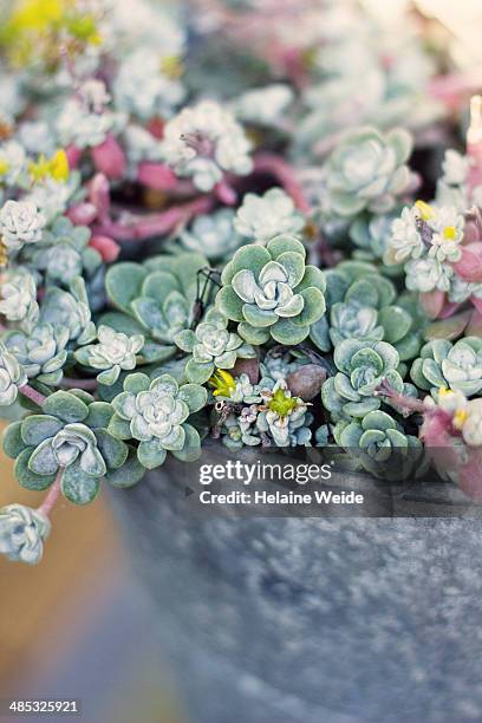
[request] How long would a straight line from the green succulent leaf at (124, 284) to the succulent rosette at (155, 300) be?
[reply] 11 mm
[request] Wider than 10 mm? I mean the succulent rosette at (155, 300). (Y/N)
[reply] Y
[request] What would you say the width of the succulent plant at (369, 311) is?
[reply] 29 mm
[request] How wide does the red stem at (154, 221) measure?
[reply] 7 mm
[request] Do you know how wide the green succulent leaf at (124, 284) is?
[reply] 13 mm
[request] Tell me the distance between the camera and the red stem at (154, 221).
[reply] 355 mm
